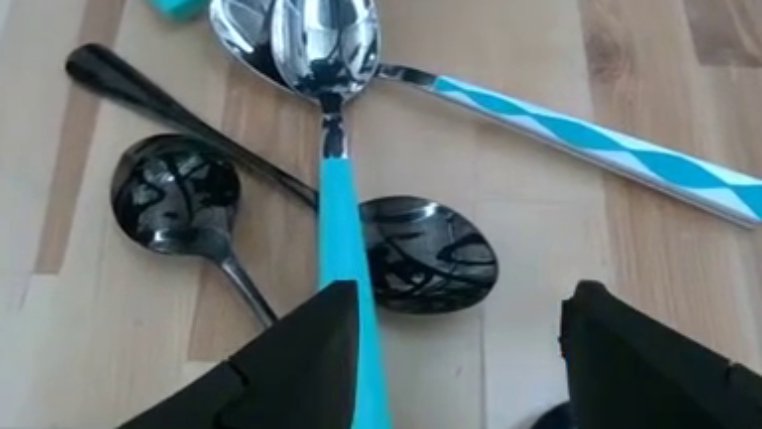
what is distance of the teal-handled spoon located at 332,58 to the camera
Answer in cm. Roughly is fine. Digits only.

22

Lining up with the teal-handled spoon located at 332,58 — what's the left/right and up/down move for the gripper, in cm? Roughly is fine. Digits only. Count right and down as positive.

[-3, -2]

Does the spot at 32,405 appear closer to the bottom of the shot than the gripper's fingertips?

yes

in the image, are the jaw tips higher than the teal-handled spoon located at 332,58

no

